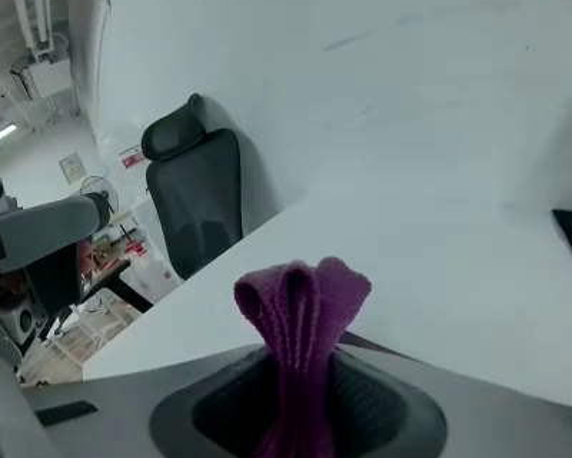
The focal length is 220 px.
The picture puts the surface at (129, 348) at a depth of 263 mm.
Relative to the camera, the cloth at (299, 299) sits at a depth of 96 mm.
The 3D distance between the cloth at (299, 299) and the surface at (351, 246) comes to 235 mm.
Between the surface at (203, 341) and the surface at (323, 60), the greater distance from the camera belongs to the surface at (323, 60).
